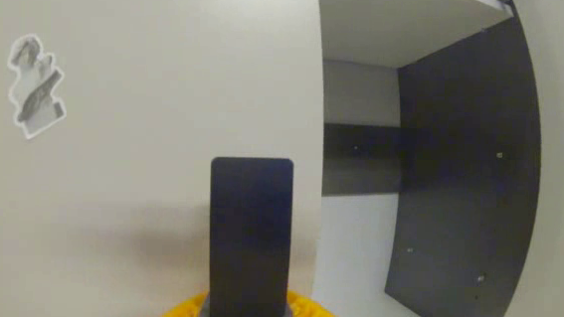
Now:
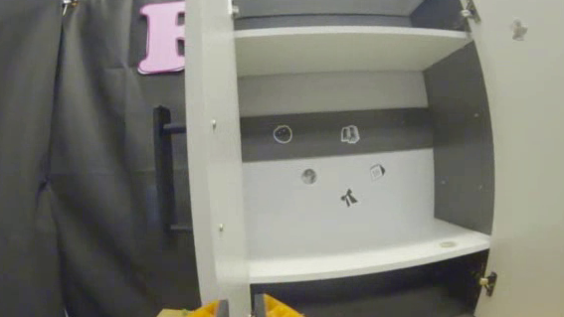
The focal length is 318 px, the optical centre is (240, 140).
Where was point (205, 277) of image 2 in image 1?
moved
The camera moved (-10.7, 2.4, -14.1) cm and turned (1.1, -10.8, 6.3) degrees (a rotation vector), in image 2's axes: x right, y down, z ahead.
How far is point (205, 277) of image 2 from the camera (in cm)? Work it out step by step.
In image 1: it moved, so can't triangulate
Depth by eye ~ 12.3 cm
